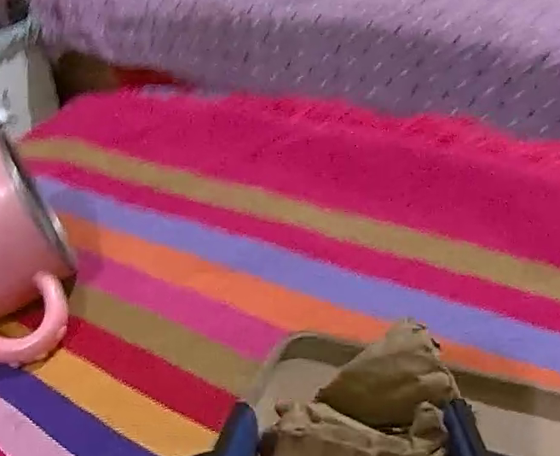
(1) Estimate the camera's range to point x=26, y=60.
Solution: 125.2 centimetres
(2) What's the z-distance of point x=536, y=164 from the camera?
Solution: 25.1 centimetres
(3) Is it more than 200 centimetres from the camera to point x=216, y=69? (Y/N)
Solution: N
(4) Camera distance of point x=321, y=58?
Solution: 90.7 centimetres
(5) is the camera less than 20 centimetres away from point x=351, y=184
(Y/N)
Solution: N
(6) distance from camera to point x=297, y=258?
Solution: 23.0 centimetres
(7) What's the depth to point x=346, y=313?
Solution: 20.3 centimetres
